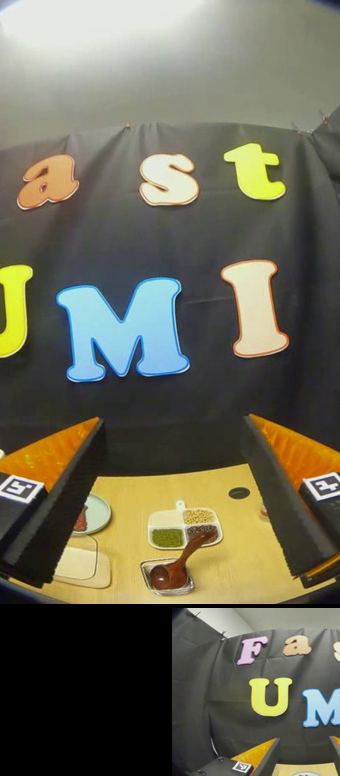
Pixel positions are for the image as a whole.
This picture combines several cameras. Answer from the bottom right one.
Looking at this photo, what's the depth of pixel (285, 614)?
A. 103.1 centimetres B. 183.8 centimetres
B. 183.8 centimetres
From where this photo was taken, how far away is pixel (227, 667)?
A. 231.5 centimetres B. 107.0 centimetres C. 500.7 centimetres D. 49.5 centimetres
B. 107.0 centimetres
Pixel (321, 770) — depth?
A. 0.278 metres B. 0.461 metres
B. 0.461 metres
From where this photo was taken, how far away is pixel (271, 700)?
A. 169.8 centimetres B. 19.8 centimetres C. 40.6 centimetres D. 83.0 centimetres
D. 83.0 centimetres
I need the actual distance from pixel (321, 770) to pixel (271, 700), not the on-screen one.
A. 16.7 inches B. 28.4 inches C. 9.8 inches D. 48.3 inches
B. 28.4 inches
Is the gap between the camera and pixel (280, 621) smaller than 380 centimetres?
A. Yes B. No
A. Yes
